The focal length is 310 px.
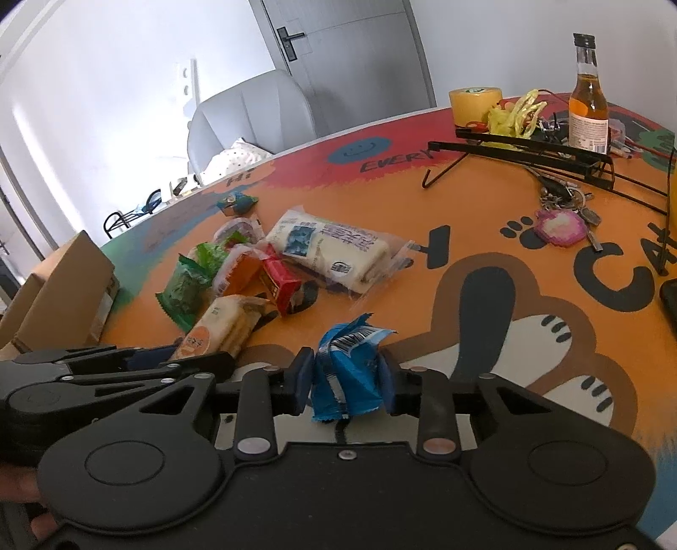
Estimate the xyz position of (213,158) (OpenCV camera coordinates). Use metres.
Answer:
(-0.443, -0.399, 0.922)

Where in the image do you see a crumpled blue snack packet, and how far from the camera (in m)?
(347, 368), 0.124 m

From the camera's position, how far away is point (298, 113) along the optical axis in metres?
0.916

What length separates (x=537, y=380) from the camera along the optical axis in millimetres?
136

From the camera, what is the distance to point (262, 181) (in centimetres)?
45.8

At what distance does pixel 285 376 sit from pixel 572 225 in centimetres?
22.8

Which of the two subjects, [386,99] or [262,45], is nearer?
[262,45]

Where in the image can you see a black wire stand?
[520,148]

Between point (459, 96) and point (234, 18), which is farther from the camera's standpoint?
point (234, 18)

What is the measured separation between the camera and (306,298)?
234 millimetres

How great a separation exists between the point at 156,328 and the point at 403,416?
0.809 feet

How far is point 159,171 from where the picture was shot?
1864mm

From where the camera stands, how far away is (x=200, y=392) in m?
0.076

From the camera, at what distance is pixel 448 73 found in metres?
1.329

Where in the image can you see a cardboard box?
(63, 291)

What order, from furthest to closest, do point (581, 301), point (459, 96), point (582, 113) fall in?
1. point (459, 96)
2. point (582, 113)
3. point (581, 301)

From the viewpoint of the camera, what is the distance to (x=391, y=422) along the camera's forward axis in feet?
0.482

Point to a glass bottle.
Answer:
(588, 105)

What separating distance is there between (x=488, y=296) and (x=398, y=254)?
68 mm

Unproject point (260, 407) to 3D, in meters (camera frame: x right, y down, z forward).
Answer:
(-0.022, 0.032, 0.072)

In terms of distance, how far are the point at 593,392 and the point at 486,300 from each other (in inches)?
3.50
